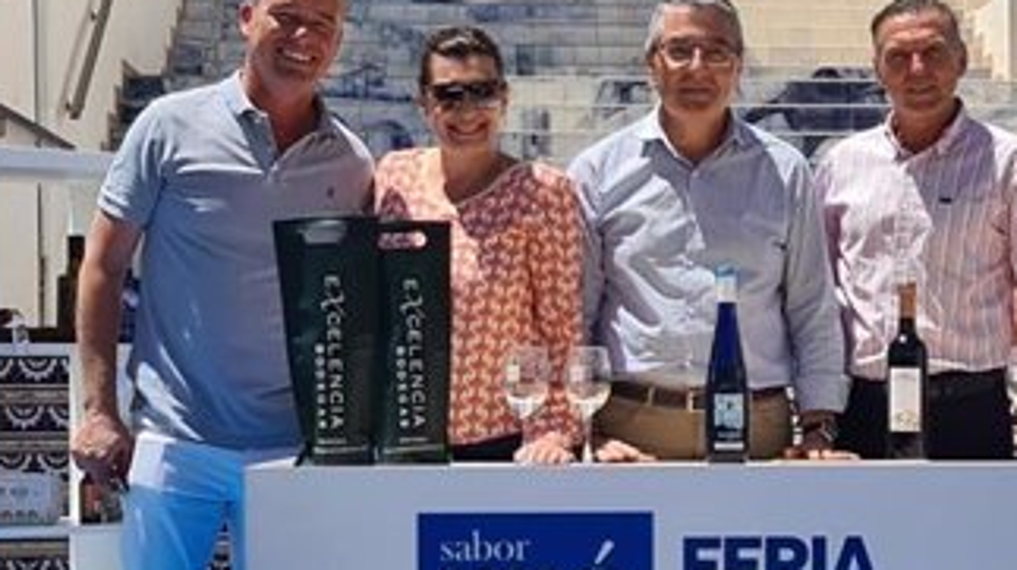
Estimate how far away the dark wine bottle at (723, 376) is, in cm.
392.6
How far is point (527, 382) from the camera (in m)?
3.898
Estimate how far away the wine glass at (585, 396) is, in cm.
389.6
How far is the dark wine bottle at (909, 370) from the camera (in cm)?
409.0
